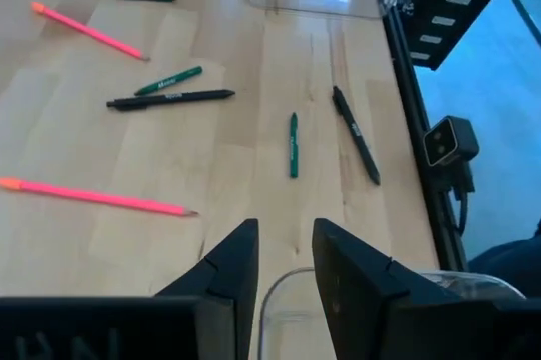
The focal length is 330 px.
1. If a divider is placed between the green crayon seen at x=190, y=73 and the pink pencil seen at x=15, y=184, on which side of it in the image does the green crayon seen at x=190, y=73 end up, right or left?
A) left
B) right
B
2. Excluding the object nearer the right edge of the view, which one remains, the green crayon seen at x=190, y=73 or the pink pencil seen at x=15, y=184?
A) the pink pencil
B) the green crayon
A
